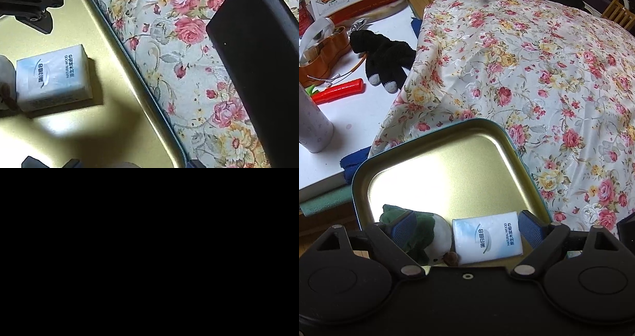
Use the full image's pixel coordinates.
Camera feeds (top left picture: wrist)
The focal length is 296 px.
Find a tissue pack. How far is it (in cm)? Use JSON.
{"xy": [54, 76], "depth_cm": 26.5}
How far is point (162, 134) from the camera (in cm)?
25.4
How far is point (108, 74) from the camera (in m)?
0.285
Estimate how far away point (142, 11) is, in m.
0.255
